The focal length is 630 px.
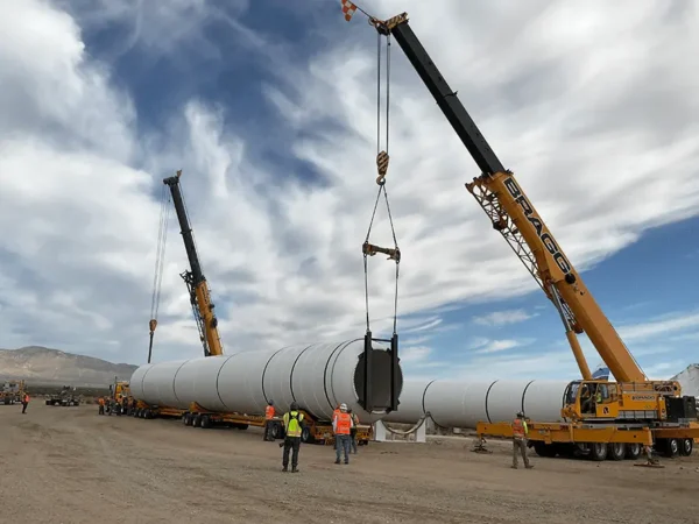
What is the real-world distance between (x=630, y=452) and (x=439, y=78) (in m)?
14.4

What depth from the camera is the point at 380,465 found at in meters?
16.9

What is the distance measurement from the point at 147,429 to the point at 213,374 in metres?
4.12

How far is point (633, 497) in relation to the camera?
12.5 meters

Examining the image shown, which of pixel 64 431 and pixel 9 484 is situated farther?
pixel 64 431

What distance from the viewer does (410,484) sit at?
13.1 meters

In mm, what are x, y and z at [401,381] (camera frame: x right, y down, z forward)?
(1819, 4190, 22203)

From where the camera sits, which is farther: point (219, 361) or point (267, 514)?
point (219, 361)

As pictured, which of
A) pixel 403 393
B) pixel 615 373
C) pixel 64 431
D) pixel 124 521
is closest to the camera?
pixel 124 521

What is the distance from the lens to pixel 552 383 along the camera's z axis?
2886 centimetres

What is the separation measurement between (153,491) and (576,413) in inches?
561

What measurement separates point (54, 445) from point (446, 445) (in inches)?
572

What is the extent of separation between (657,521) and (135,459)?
491 inches

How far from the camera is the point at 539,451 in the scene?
2208 cm

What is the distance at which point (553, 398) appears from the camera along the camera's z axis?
27922 millimetres

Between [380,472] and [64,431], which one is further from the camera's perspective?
[64,431]

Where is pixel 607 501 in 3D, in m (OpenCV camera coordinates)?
(4.82, 4.47, 11.82)

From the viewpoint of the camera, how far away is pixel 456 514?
979cm

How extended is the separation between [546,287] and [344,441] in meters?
9.35

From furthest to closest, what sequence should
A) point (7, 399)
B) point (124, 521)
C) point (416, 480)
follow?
point (7, 399)
point (416, 480)
point (124, 521)

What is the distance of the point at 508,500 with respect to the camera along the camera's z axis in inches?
450

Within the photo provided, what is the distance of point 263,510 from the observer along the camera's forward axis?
9.65 metres

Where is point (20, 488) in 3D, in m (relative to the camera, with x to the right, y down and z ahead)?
(-5.90, 4.06, 11.35)
